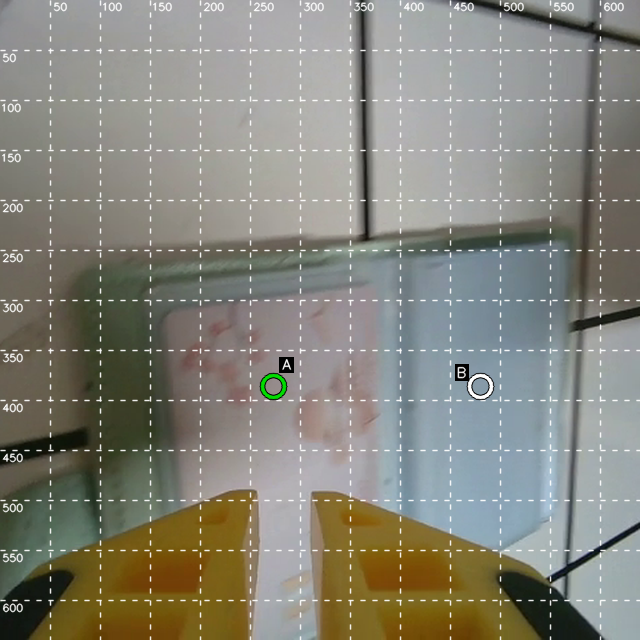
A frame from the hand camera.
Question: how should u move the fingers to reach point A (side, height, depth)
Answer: You'd move 0.002 m left, 0.005 m up and 0.034 m forward.

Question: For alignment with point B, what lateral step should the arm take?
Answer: It's 0.059 m right.

